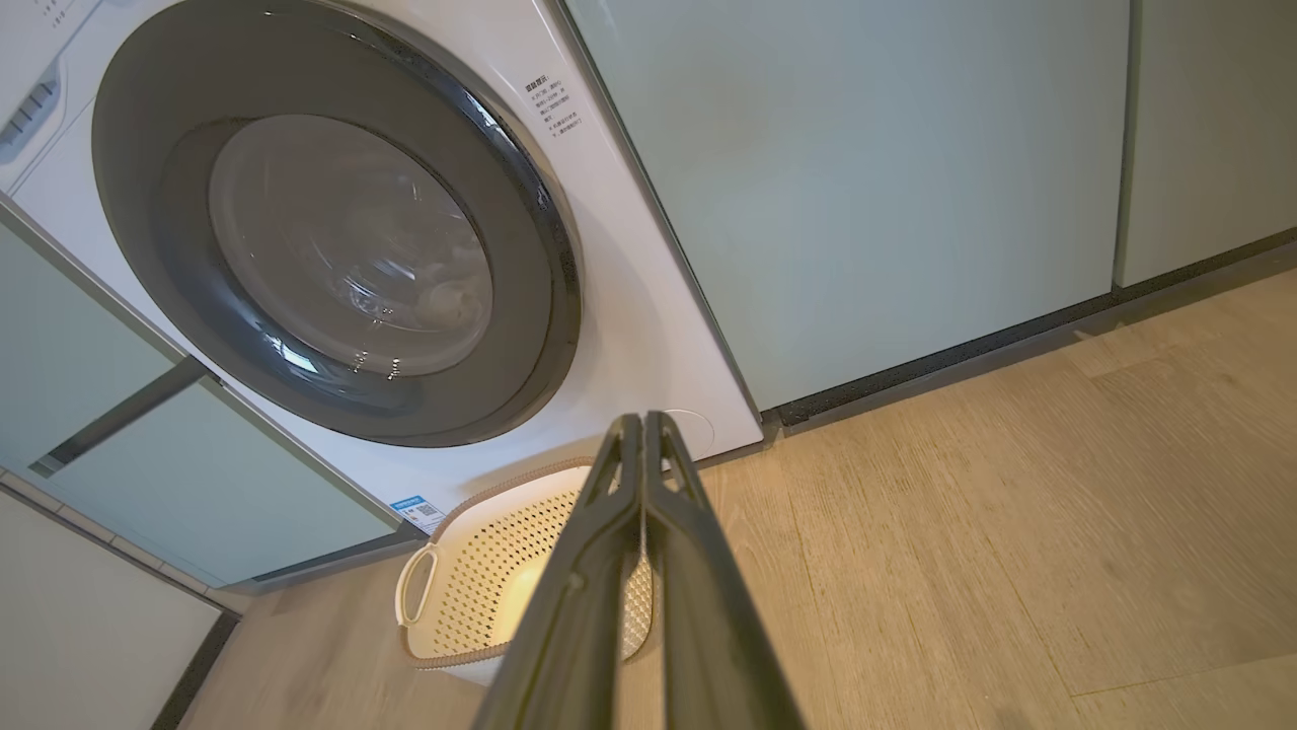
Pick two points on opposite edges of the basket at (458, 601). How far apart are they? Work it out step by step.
Real size ~ 24.6 cm
Edges: (427, 669), (515, 479)
Size in the image = sqrt((515 - 427)**2 + (669 - 479)**2) = 209 px
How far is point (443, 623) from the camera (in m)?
0.635
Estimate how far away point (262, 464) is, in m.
0.751
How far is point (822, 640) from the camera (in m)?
0.510
